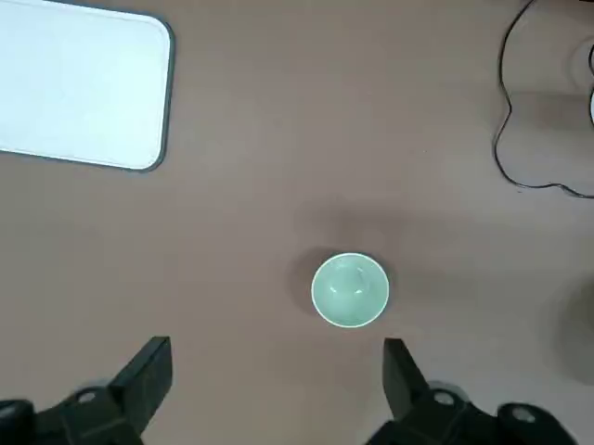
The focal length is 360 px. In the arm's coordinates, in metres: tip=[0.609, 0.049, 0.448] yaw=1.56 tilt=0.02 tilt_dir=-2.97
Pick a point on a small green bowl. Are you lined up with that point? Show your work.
Small green bowl: at (349, 285)
Spot straight below the gripper: (299, 229)
Gap right in the picture ≈ 0.083 m
Gap up in the picture ≈ -0.089 m
Picture right, in the arm's axes = (cos(yaw), sin(yaw)) = (cos(1.56), sin(1.56)) = (0.011, 1.000)
Picture up, in the arm's axes = (-sin(yaw), cos(yaw)) = (-1.000, 0.011)
Move = gap right × picture right + gap up × picture up = 0.083 × (0.011, 1.000) + (-0.089) × (-1.000, 0.011) = (0.090, 0.082) m
Goal = tip + move = (0.609, 0.049) + (0.090, 0.082) = (0.699, 0.131) m
Distance to move = √(0.090² + 0.082²) = 0.122 m
Lined up (within 0.02 m)? 0.122 ≥ 0.02, so no
